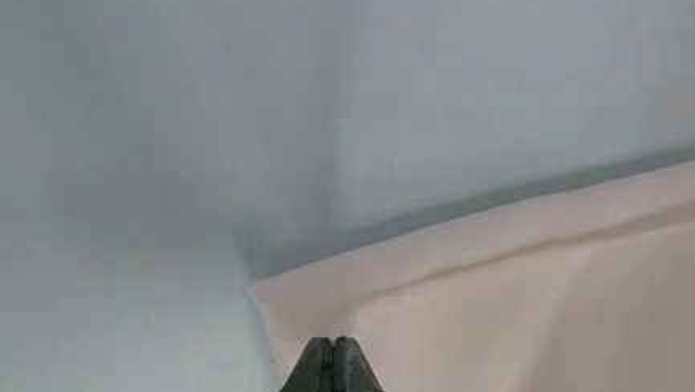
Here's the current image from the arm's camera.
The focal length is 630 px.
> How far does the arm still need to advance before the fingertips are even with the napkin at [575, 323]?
Roughly 3.8 centimeters
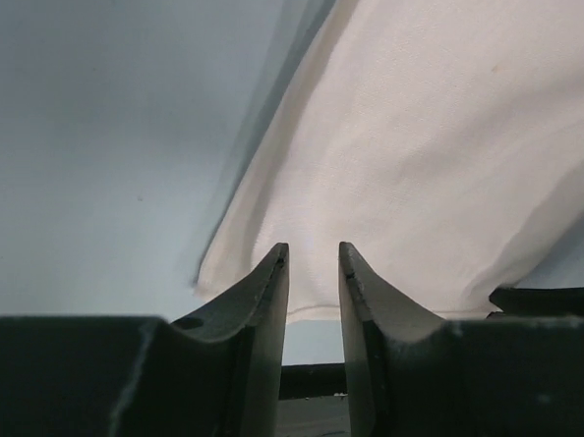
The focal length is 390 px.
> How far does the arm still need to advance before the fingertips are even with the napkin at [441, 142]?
Roughly 7.2 centimeters
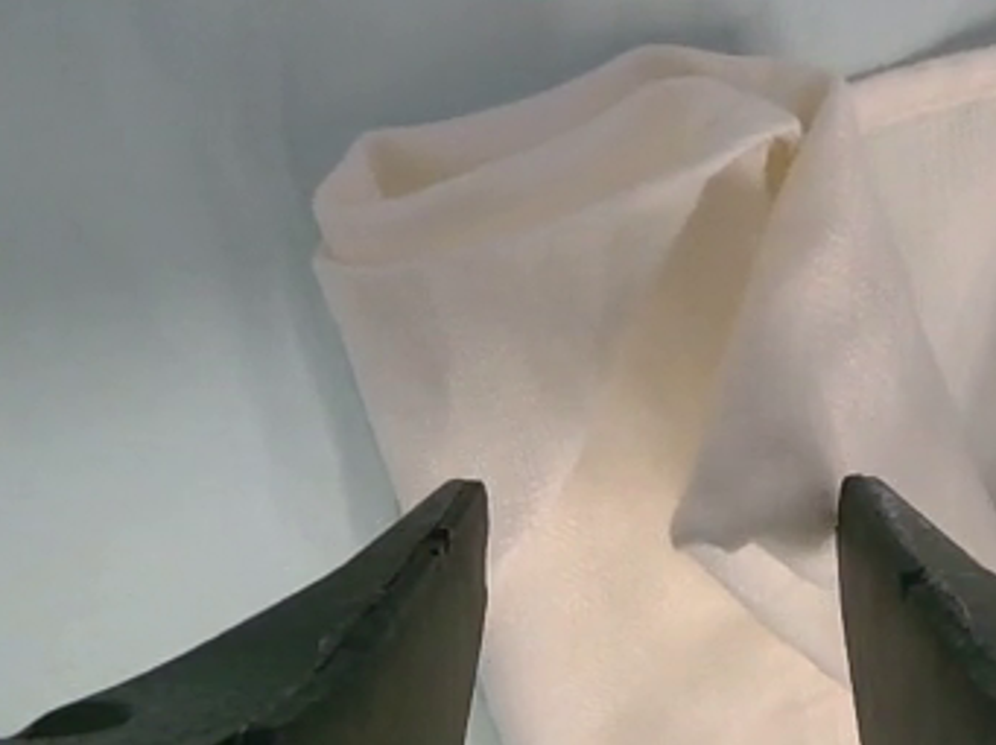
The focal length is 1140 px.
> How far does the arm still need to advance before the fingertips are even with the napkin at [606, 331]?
Roughly 3.1 centimeters
